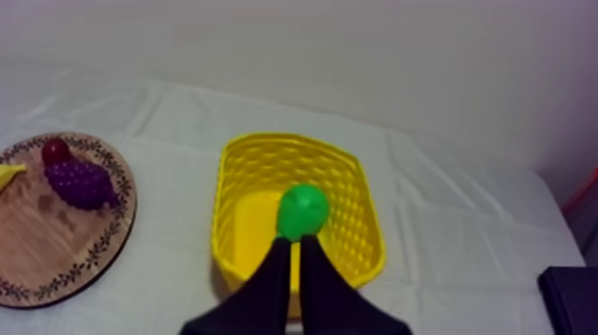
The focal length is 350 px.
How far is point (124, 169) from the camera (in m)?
0.44
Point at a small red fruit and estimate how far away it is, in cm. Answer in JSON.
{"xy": [56, 150], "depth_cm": 40.0}
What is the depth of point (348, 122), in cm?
67.4
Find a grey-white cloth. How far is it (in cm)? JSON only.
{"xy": [169, 116], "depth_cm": 56.3}
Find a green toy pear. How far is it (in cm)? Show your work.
Pixel: (303, 209)
Endpoints: (278, 211), (328, 214)
Size in the image = √((328 − 278)² + (214 − 211)²) = 50 px
Actual size ≈ 6.3 cm
Depth = focal length × actual size / size in the image = 350 × 6.3 / 50 = 44.1 cm
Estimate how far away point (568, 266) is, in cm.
50.1
